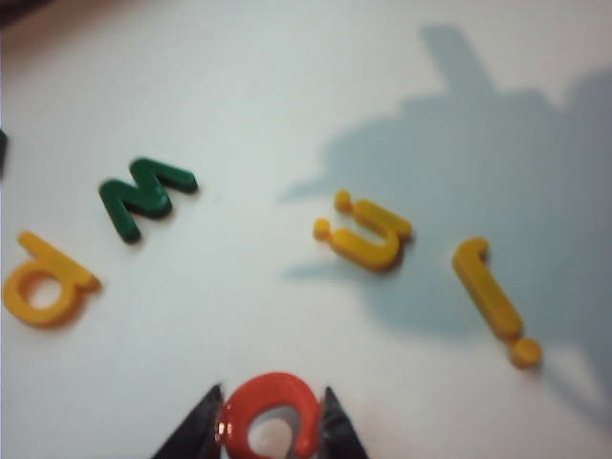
the desk near (288, 86) depth (cm): 18.6
real distance point (458, 172) to the desk near (288, 86) (cm): 8.0
sensor-to-point (176, 300) distance (cm): 13.8
closer to viewer point (458, 172) vs point (236, 428): point (236, 428)
point (595, 273) depth from viewpoint (cm): 14.4
point-to-point distance point (236, 428)–point (231, 205) (cm): 7.9
point (261, 159) z distance from camera (cm): 16.6
which farther point (231, 205) vs point (169, 433): point (231, 205)
